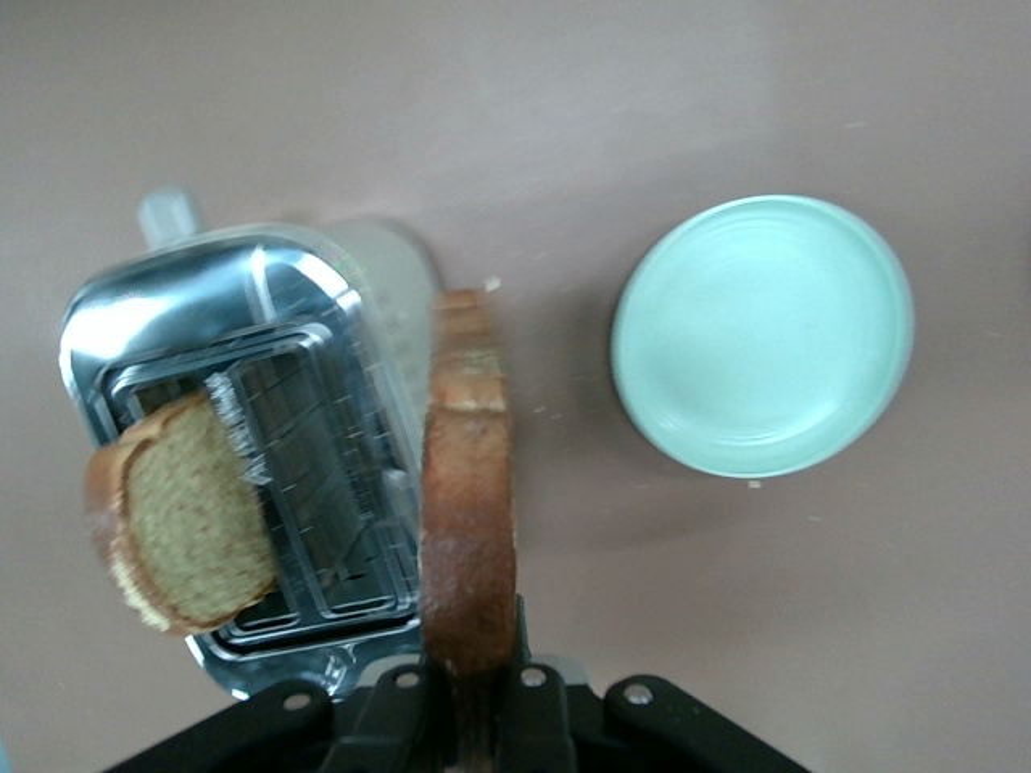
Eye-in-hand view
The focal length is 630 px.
Question: Report the vector from the camera to the bread slice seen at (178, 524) as three numbers in centimetres, with axes x right, y down, z forward.
Answer: (-15.6, 5.9, 28.1)

